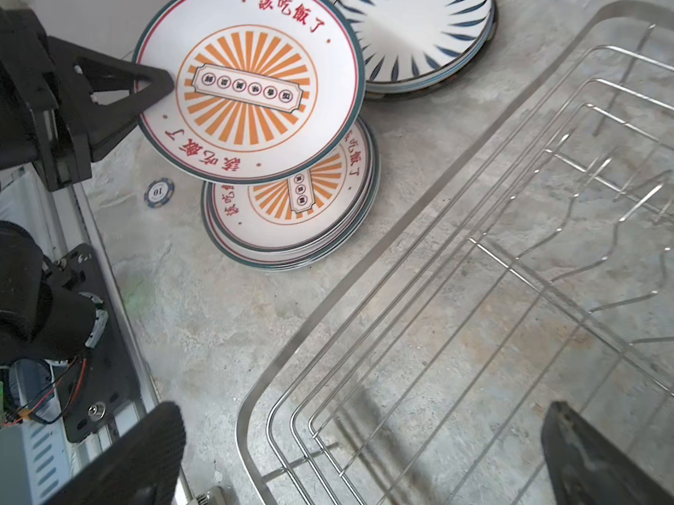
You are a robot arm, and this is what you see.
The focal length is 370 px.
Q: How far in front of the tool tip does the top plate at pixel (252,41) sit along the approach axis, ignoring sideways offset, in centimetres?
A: 29.1
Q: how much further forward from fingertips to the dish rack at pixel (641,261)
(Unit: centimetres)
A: 19.2
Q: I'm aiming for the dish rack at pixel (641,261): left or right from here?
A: right
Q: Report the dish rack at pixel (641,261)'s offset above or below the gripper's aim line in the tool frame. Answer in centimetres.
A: down by 8.4
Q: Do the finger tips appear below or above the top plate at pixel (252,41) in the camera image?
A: below
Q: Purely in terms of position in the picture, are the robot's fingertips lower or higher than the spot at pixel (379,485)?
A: higher
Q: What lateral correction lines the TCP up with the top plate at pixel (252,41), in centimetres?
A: left by 9.4
